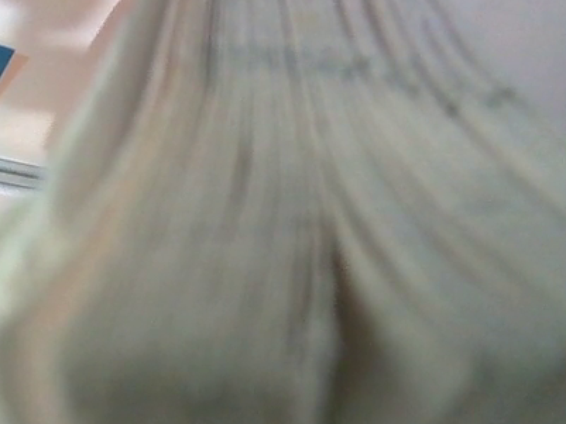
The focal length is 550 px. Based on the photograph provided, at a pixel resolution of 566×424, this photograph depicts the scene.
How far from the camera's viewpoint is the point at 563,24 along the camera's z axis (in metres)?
0.274

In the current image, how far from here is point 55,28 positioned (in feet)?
1.777

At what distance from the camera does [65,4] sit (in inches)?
20.22

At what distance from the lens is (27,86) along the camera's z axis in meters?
0.620

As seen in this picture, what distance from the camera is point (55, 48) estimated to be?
56.8 cm

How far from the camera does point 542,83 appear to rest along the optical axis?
0.276 meters

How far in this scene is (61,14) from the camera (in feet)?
1.721

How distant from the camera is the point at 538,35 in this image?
0.282 metres

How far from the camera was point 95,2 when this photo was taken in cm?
51.4

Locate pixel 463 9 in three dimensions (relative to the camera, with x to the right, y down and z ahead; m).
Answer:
(0.097, -0.110, 0.316)
